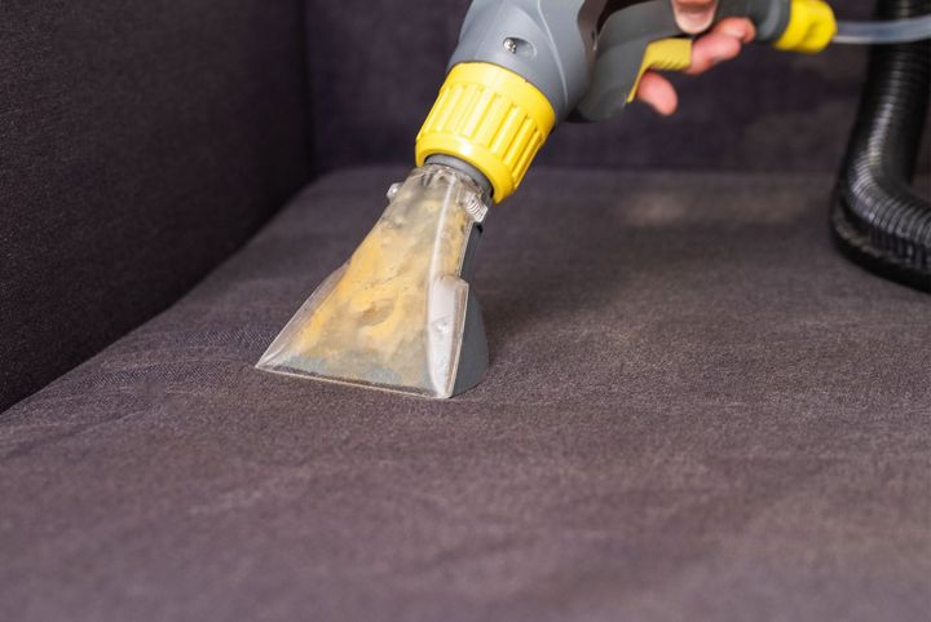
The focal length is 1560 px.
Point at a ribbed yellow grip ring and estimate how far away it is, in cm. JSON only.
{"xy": [488, 123], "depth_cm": 71.1}
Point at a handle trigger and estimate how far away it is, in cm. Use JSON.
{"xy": [663, 60], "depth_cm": 82.6}
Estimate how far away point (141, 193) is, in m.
0.873
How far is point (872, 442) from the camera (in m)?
0.658
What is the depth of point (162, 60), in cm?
89.9
